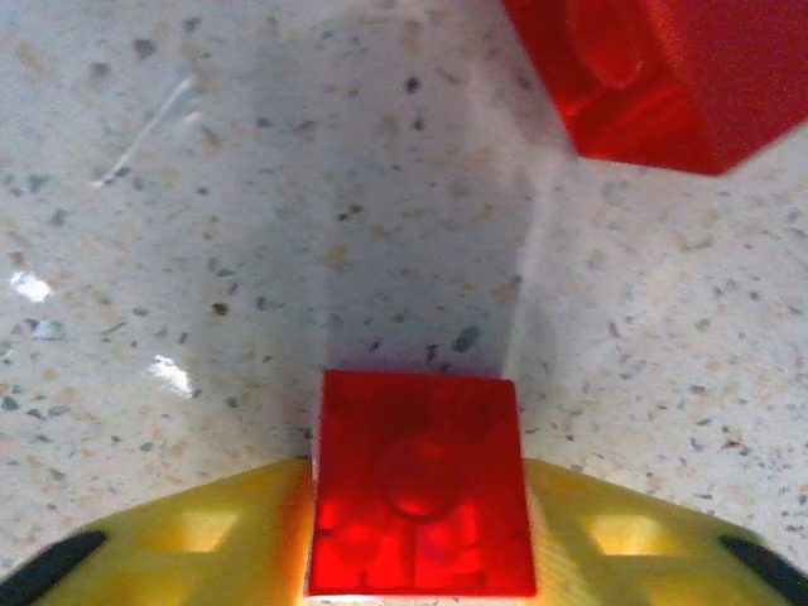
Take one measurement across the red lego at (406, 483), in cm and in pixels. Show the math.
True size ~ 3.2 cm
Opposite edges: (317, 483), (524, 485)
Size in the image = sqrt((524 - 317)**2 + (485 - 483)**2) = 207 px
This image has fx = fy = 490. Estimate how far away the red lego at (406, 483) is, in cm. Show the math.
Distance = focal length * true size / size in the image = 490 * 3.2 / 207 = 7.6 cm
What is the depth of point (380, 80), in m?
0.070
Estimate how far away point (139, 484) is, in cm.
9.0
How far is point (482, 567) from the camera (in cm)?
7.0
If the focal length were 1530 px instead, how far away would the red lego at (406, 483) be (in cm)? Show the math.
Distance = focal length * true size / size in the image = 1530 * 3.2 / 207 = 23.7 cm
